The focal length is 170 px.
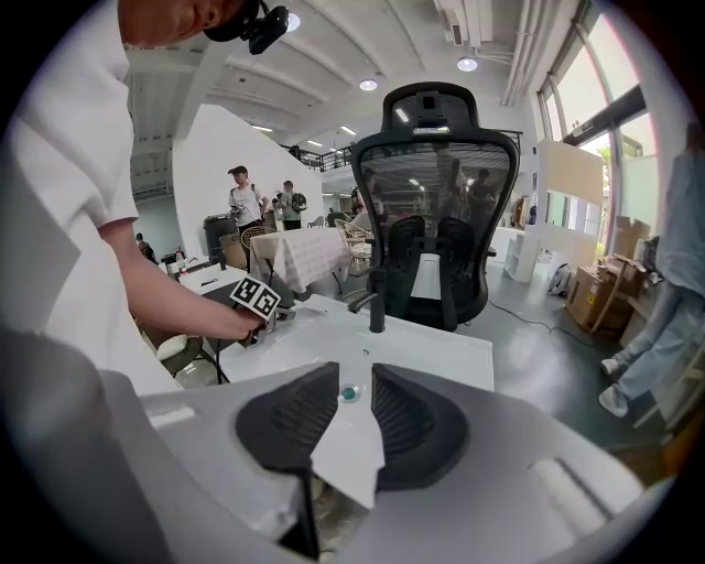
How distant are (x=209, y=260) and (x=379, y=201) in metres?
2.256

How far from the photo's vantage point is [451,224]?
48.8 cm

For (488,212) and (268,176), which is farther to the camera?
(268,176)

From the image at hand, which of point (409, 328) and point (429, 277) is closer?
point (409, 328)

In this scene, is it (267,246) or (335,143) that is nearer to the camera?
(267,246)

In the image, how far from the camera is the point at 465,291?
532mm

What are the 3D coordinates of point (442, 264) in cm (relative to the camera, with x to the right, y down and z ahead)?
(28.5, -5.4, 49.2)

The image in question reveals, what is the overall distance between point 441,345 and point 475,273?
328 millimetres

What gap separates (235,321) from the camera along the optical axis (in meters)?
0.321

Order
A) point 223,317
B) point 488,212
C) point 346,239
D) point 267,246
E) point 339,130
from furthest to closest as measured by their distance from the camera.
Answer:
point 339,130 > point 346,239 > point 267,246 > point 488,212 > point 223,317

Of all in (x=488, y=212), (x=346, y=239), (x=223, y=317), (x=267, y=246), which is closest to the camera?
(x=223, y=317)

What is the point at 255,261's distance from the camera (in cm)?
147.9

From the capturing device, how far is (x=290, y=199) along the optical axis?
3.502m

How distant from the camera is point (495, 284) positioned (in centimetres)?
177.6

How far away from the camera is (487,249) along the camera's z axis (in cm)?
47.7

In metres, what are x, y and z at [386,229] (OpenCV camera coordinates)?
(0.123, -0.193, 0.593)

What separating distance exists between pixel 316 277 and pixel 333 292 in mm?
499

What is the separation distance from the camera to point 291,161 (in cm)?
382.4

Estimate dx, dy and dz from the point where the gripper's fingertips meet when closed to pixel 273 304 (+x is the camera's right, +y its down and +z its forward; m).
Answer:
(-0.178, 0.000, 0.260)

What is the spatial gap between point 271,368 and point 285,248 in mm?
894

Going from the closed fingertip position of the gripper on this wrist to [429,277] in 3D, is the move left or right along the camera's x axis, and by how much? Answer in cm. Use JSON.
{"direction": "right", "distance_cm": 25.7}

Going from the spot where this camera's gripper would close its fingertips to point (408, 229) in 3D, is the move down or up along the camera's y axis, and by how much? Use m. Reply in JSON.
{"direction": "up", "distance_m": 0.238}

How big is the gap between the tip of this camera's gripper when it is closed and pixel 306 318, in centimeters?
43.9

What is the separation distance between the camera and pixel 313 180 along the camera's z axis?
474.0 cm

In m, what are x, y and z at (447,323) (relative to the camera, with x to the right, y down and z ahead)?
(0.330, 0.145, 0.525)

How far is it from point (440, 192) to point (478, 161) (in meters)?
0.148

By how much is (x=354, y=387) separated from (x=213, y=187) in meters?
3.615
